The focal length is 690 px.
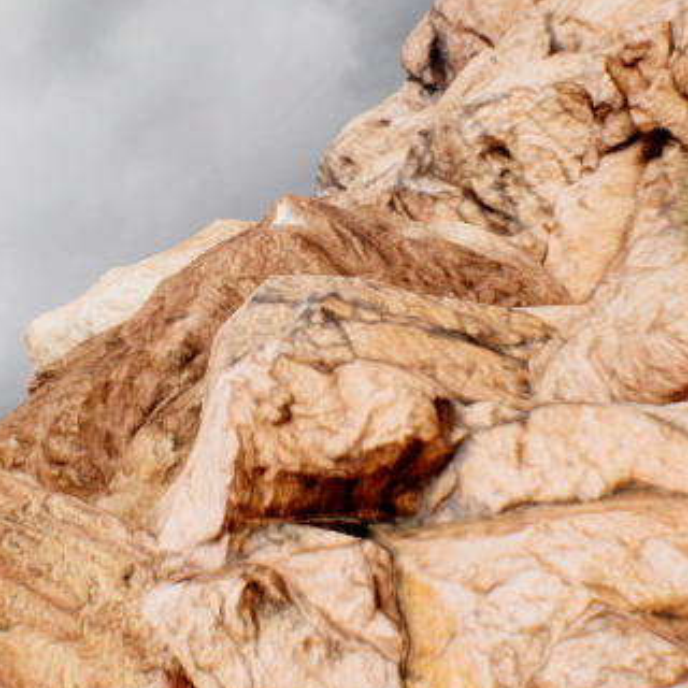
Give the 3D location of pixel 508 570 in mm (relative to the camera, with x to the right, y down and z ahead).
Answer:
(2179, 3080, 10938)

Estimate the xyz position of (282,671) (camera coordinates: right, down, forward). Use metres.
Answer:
(-1.06, 4.85, 11.34)

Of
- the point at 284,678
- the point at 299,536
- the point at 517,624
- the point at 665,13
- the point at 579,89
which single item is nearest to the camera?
the point at 517,624

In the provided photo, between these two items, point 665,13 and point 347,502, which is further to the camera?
point 665,13

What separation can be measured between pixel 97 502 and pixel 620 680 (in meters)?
12.4

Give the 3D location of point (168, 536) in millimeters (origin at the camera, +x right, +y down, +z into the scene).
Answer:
(-3880, 4064, 15243)

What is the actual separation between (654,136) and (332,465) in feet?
86.0

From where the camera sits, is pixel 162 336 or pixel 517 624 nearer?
pixel 517 624

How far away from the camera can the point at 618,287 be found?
16.2m

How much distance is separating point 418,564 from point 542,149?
40.7 m

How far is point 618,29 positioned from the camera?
55.5 meters

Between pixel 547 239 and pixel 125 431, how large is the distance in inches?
1011

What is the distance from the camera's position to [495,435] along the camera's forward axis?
1401 centimetres

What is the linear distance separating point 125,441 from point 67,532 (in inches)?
249

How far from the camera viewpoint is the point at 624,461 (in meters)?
13.0

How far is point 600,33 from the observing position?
198ft

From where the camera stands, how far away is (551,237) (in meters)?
37.1

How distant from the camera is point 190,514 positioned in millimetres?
15139

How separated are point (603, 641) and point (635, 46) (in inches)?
1242

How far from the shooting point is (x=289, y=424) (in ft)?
45.2

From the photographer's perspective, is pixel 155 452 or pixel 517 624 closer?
pixel 517 624

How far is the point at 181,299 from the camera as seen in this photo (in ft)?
74.2

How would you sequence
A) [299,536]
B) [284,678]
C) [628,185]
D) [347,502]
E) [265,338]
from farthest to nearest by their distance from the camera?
[628,185]
[265,338]
[347,502]
[299,536]
[284,678]
